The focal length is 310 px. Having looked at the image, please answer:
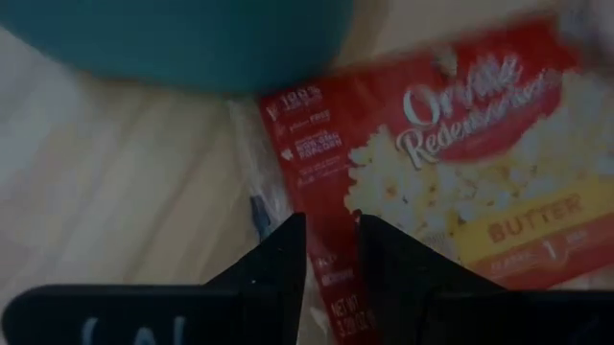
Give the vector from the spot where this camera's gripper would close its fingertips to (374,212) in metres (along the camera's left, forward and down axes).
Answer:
(-0.015, 0.009, -0.005)

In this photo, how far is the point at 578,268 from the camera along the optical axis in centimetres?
11.3

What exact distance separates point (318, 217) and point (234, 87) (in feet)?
0.217

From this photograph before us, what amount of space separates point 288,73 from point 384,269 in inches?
3.49

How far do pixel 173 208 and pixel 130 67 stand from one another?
0.062m

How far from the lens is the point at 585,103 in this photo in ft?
0.434

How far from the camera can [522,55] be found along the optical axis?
5.49 inches

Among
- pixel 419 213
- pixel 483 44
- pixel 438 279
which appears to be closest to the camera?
pixel 438 279

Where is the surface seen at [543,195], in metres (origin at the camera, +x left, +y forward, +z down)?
(-0.091, 0.120, 0.008)

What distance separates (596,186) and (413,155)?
0.238 ft

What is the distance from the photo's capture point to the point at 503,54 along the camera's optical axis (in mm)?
139

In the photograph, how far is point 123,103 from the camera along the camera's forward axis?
0.144 meters

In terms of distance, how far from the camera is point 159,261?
0.389ft

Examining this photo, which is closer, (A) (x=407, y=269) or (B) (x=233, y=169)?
(A) (x=407, y=269)

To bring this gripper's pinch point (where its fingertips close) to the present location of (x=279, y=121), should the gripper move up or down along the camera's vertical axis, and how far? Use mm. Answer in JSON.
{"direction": "up", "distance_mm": 42}

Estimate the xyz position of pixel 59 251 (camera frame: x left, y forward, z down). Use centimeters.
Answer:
(9.8, 12.0, 3.0)

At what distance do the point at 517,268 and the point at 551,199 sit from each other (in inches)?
1.23

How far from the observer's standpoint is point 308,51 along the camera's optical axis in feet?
0.414

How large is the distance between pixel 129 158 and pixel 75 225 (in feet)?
0.111

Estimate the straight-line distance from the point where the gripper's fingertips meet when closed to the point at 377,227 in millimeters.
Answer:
20

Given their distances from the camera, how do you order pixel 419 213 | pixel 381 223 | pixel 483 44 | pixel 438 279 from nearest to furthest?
pixel 438 279 < pixel 381 223 < pixel 419 213 < pixel 483 44

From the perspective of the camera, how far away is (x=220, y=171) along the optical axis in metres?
0.131

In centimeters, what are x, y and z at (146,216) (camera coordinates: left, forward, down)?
(6.6, 12.5, 1.6)

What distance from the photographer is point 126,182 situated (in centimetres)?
13.0

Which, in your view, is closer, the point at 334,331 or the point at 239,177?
the point at 334,331

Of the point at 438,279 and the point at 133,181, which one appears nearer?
the point at 438,279

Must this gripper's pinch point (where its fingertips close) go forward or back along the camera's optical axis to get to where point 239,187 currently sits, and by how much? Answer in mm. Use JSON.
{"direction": "forward", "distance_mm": 19}
